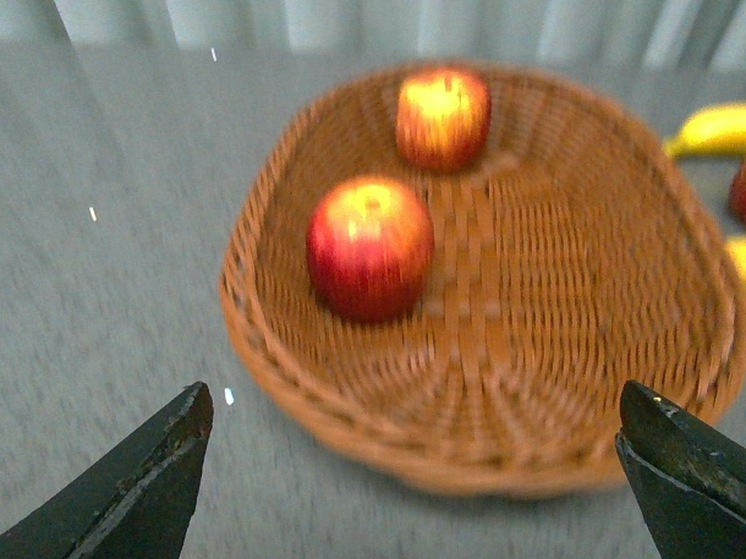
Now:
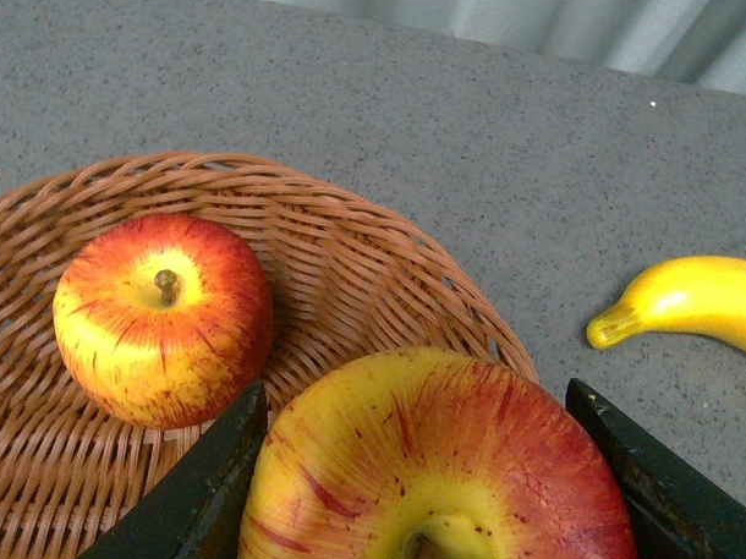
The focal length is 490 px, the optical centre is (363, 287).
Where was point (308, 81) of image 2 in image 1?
hidden
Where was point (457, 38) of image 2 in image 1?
[540, 56]
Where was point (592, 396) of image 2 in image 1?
on the gripper
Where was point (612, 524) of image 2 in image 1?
on the gripper
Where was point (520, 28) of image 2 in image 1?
[580, 45]
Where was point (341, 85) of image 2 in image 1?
hidden
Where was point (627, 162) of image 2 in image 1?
[667, 96]
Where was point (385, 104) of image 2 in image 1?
hidden
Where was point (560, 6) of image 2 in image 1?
[604, 28]
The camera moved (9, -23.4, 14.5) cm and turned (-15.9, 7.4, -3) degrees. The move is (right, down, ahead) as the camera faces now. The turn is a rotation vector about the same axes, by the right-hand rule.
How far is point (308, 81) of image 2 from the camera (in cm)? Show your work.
Same point in image 1: hidden, so can't triangulate
Estimated depth: about 32.0 cm
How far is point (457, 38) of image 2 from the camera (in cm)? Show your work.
Same point in image 1: (540, 56)
Lens distortion: small
Corrected for the turn = (540, 56) rotated by (15.9, -7.4, 3) degrees = (515, -115)
Shift in y = -115 - 38 = -153 px
Pixels from centre = -115 - 287 = -402 px
Depth = (focal length * move down - pixels from centre * move ahead) / shift = (490 * (-23.4) - (-402) * 14.5) / (-153) = (-11466 - (-5829)) / (-153) = -5637 / (-153) = 36.8 cm
